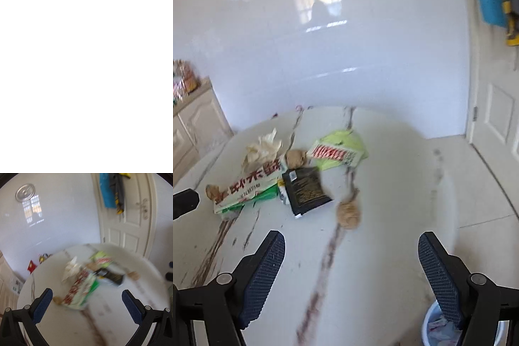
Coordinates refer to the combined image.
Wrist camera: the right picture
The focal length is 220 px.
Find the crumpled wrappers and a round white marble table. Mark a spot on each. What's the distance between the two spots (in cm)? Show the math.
Crumpled wrappers: pixel (295, 177), depth ≈ 28.0 cm
Round white marble table: pixel (380, 290), depth ≈ 16.0 cm
Gap in the image plane ≈ 13.4 cm
Depth gap = 28.0 − 16.0 = 12.0 cm
Total distance = √(gap in the image plane² + depth gap²) = √(13.4² + 12.0²) = 18.0 cm
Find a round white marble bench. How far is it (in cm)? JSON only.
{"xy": [370, 269], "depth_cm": 17.8}
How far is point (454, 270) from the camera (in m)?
0.077
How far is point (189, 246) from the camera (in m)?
0.240
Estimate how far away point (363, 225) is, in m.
0.219
